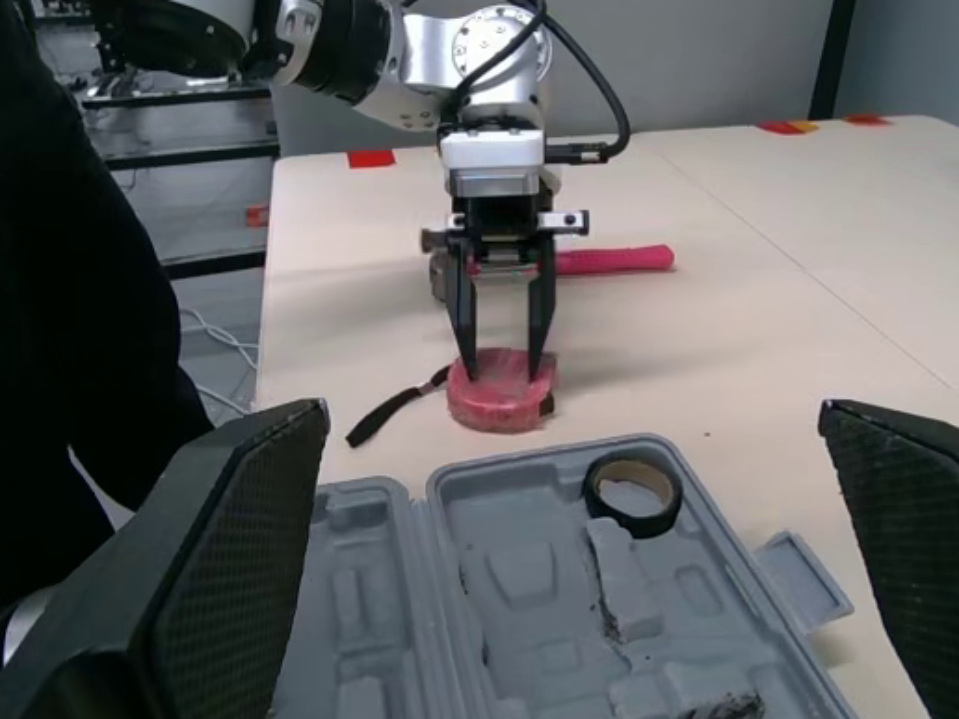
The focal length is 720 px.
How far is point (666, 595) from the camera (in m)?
0.275
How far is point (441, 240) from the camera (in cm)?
43.1
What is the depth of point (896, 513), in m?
0.083
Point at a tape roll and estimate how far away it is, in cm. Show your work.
Position in the image: (616, 469)
Opposite edges: (588, 472), (678, 517)
Apparent span = sqrt((678 - 588)**2 + (517 - 472)**2) = 101 px
Physical span ~ 4.3 cm
Depth = focal length * physical span / apparent span = 720 * 4.3 / 101 = 30.7 cm
